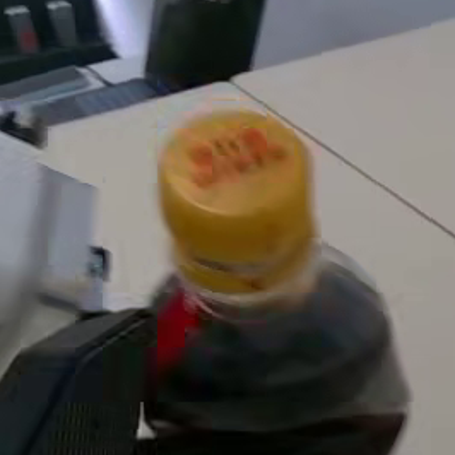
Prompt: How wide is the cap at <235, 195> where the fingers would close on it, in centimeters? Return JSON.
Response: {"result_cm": 2.7}

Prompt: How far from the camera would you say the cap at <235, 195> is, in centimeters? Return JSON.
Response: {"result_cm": 11.7}

